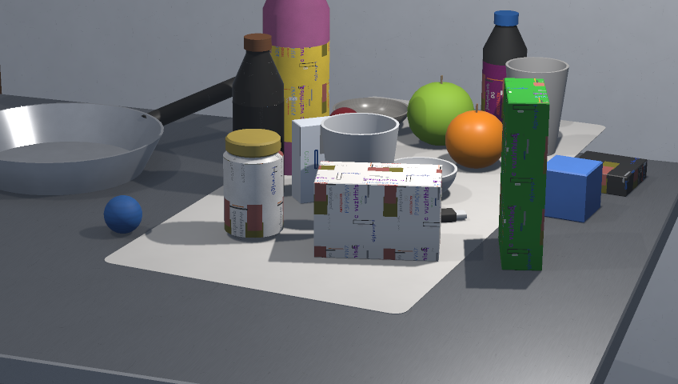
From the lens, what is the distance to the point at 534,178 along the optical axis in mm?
1702

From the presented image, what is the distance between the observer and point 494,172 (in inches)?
79.76

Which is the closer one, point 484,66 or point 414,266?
point 414,266

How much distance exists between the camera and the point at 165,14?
2.621 meters

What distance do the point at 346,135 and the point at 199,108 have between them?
0.364 meters

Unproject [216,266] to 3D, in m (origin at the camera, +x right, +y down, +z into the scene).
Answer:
(-0.121, 0.074, 1.736)

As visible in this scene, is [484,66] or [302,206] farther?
[484,66]

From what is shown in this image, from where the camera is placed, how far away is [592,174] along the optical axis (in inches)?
73.36

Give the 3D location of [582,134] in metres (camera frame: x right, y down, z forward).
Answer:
(0.301, -0.071, 2.170)

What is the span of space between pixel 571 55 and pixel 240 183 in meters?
0.806

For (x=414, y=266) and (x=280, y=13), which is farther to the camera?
(x=280, y=13)

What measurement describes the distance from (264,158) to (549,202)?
0.319 m

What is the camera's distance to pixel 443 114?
2.079 m

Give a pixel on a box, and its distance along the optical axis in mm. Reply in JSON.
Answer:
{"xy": [377, 210], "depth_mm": 1741}

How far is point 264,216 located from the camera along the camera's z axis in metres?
1.792

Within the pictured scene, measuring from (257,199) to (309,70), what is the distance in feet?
0.794

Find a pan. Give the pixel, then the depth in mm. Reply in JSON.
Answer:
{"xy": [85, 142], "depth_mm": 2116}

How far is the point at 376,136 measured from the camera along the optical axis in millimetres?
1807

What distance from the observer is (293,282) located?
1.697 m
